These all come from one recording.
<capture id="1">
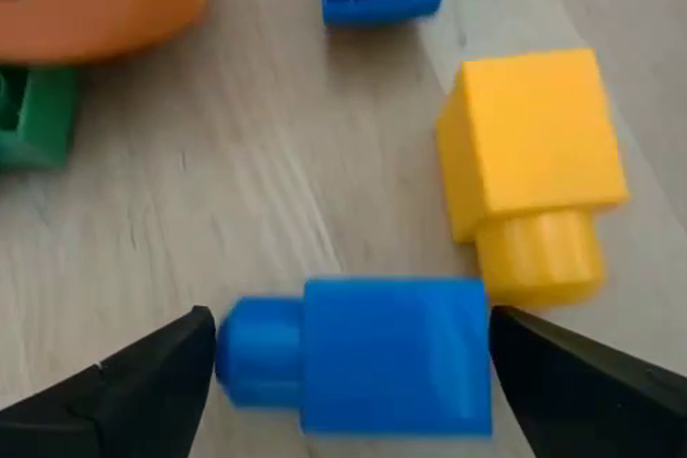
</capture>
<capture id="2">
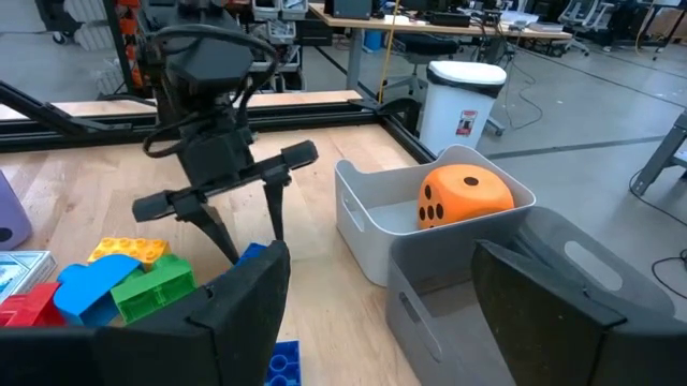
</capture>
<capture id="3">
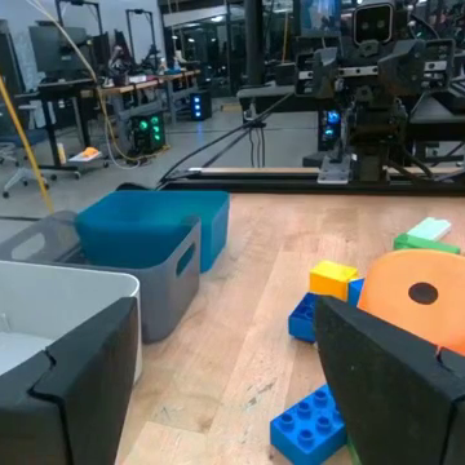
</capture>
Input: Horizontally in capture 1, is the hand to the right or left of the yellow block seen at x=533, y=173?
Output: left
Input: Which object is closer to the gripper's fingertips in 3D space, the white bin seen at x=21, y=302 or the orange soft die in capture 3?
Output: the orange soft die
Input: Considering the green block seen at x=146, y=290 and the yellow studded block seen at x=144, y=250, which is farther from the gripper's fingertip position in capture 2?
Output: the yellow studded block
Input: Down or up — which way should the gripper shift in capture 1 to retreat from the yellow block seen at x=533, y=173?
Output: down
